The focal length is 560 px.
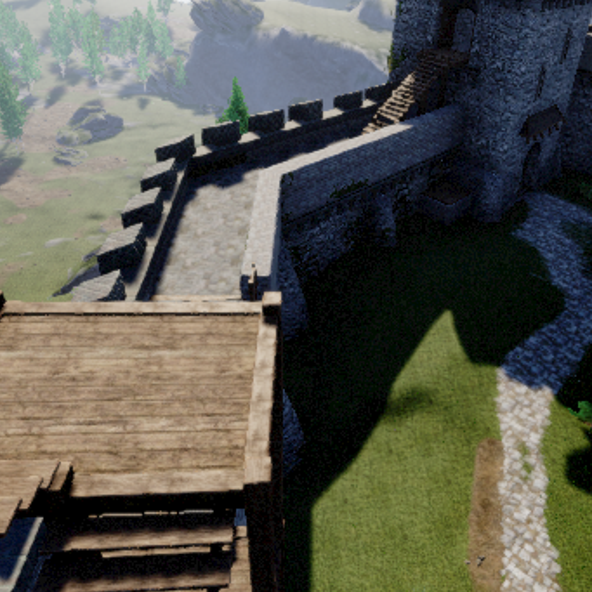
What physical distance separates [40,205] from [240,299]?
73.7m

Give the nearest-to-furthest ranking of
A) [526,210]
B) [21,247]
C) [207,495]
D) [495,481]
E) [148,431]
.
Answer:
[207,495] < [148,431] < [495,481] < [526,210] < [21,247]

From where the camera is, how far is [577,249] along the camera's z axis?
33068 millimetres

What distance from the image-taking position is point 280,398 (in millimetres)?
9366

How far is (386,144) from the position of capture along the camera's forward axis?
3004cm

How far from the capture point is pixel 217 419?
6850 mm

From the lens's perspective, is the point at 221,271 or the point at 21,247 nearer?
the point at 221,271

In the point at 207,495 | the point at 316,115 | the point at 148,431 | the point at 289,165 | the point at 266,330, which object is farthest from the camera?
the point at 316,115

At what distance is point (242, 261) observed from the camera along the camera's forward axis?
70.4ft

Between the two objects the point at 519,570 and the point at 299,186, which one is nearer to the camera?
the point at 519,570

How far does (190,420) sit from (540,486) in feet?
56.3

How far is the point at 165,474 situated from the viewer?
6.20 meters

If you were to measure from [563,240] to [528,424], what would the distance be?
16794 mm

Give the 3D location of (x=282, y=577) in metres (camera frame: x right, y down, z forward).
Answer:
(-0.23, 6.13, 12.69)

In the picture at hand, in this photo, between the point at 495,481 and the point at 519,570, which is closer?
the point at 519,570

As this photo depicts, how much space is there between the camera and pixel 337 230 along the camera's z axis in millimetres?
31202

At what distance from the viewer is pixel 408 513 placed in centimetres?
2051

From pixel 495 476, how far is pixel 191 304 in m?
16.4

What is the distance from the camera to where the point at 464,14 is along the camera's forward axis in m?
38.2

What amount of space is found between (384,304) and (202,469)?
2381 centimetres

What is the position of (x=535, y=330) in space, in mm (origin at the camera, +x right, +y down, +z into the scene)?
(12008, 1723, 26541)

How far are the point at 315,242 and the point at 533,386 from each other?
13.4 metres

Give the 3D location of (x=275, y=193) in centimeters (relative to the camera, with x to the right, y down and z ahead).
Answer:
(-80, -441, 2381)
